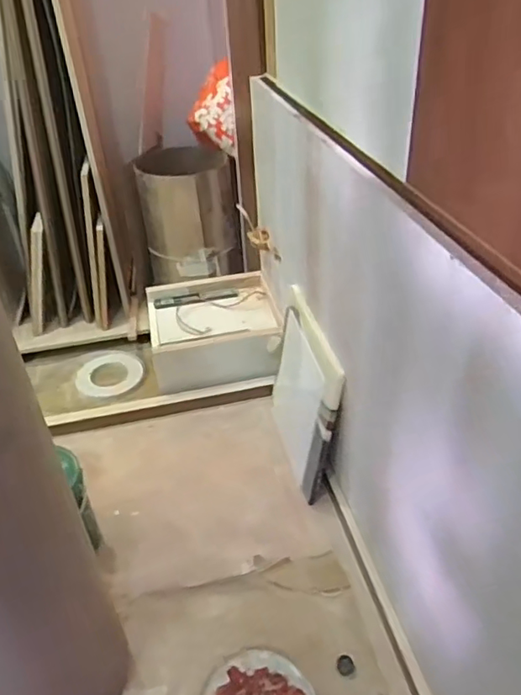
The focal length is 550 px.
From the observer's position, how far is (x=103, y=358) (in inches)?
86.22

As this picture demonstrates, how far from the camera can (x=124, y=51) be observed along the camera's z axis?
2214mm

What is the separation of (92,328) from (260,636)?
1593mm

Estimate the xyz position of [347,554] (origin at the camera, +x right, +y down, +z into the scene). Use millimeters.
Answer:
(175, 417, 1112)

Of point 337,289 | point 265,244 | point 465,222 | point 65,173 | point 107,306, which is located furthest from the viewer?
point 107,306

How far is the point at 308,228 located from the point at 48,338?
153.8 centimetres

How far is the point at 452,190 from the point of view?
0.605 meters

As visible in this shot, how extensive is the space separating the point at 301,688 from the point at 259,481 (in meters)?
0.574

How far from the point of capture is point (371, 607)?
3.351ft

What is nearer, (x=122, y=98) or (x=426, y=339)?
(x=426, y=339)

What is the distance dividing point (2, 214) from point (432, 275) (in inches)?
78.46

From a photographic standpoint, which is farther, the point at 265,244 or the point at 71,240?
the point at 71,240

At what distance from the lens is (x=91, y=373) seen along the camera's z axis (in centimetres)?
219.8

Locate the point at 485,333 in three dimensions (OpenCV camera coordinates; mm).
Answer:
(221, -14, 542)

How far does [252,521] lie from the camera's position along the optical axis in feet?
3.925

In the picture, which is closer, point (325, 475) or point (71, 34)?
point (325, 475)

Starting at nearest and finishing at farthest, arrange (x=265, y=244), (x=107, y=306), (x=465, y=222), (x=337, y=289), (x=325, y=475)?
(x=465, y=222), (x=337, y=289), (x=325, y=475), (x=265, y=244), (x=107, y=306)

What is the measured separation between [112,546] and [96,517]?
0.077 m

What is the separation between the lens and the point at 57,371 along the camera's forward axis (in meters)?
2.297

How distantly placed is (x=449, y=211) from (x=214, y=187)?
5.438 ft

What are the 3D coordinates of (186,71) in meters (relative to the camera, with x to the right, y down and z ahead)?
(-0.309, -1.143, 2.293)

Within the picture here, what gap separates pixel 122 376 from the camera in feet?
6.976

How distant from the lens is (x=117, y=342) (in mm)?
2242
